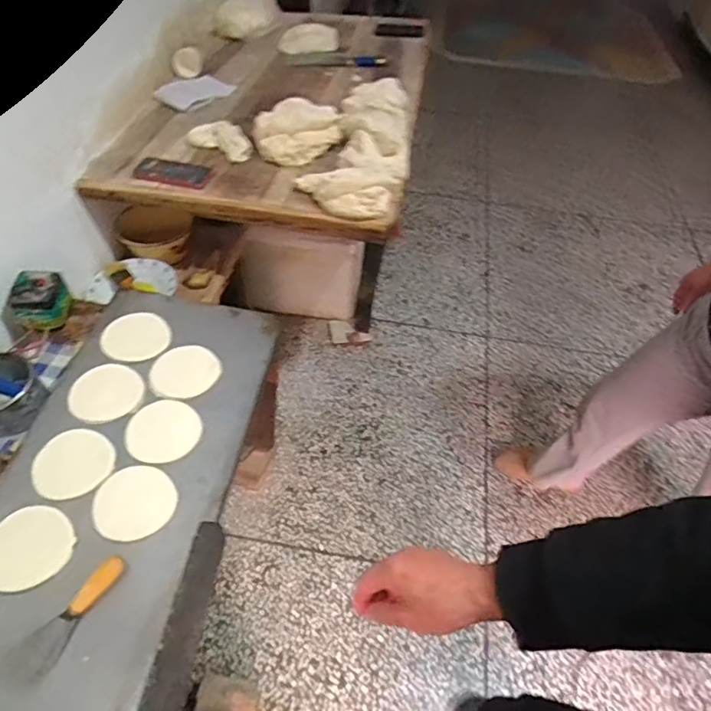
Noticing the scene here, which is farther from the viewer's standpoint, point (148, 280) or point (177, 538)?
point (148, 280)

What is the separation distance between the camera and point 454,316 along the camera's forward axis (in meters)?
1.94

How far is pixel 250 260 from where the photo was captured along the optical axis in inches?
65.87

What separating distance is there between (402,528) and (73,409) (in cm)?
90.6

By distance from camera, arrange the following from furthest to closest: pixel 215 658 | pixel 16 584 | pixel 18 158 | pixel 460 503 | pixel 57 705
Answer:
pixel 460 503, pixel 215 658, pixel 18 158, pixel 16 584, pixel 57 705

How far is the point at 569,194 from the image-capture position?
243.1 centimetres

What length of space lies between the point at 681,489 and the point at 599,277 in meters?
0.90

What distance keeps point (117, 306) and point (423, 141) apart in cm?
189.1

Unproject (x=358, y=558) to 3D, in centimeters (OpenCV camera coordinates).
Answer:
(0.9, 52.7, 139.2)

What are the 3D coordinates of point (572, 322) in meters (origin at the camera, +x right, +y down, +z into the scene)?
(0.805, -0.121, 1.983)

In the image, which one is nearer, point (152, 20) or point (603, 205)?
point (152, 20)

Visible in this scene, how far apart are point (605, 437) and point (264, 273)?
109.4 centimetres

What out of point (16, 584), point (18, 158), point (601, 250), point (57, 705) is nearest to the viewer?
point (57, 705)

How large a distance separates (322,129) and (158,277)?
1.726 feet

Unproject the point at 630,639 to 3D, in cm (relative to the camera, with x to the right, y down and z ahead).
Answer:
(20.9, 21.6, 40.8)

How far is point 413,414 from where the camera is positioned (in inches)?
66.42

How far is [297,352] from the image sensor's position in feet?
5.93

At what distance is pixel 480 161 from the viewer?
2.45 meters

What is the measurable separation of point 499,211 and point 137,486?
6.619 feet

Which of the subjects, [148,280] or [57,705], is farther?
[148,280]

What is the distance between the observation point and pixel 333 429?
1.65 metres

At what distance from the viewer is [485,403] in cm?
173.2

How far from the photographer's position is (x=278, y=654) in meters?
1.25
